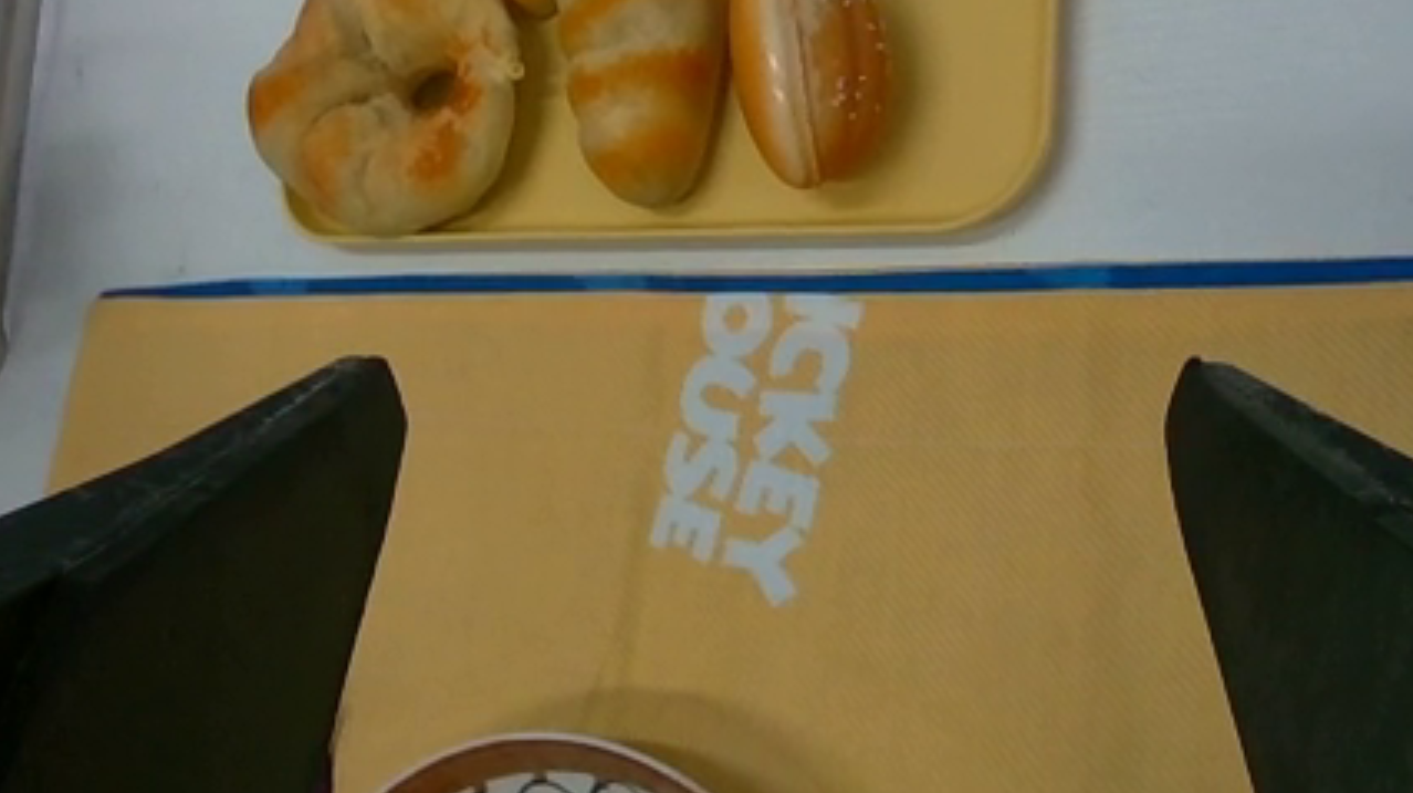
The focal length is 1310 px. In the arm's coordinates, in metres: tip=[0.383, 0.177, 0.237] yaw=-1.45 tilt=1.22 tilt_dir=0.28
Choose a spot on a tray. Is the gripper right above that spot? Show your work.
Tray: at (980, 61)
Spot straight below the gripper: (1150, 540)
Error right in the picture ~ -0.038 m
Error up in the picture ~ 0.148 m
Picture right, in the arm's axes = (cos(yaw), sin(yaw)) = (cos(-1.45), sin(-1.45)) = (0.121, -0.993)
Picture up, in the arm's axes = (-sin(yaw), cos(yaw)) = (0.993, 0.121)
Move = error right * picture right + error up * picture up = -0.038 * (0.121, -0.993) + 0.148 * (0.993, 0.121) = (0.142, 0.056) m
New position = tip + move = (0.383, 0.177) + (0.142, 0.056) = (0.525, 0.233) m
Length of the move = sqrt(0.142**2 + 0.056**2) = 0.153 m
Lined up (within 0.02 m)? 0.153 >= 0.02, so no
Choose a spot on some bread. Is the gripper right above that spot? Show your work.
Bread: at (389, 87)
Spot straight below the gripper: (1150, 540)
Error right in the picture ~ -0.248 m
Error up in the picture ~ 0.166 m
Picture right, in the arm's axes = (cos(yaw), sin(yaw)) = (cos(-1.45), sin(-1.45)) = (0.121, -0.993)
Picture up, in the arm's axes = (-sin(yaw), cos(yaw)) = (0.993, 0.121)
Move = error right * picture right + error up * picture up = -0.248 * (0.121, -0.993) + 0.166 * (0.993, 0.121) = (0.135, 0.266) m
New position = tip + move = (0.383, 0.177) + (0.135, 0.266) = (0.518, 0.443) m
Length of the move = sqrt(0.135**2 + 0.266**2) = 0.298 m
Lined up (within 0.02 m)? 0.298 >= 0.02, so no
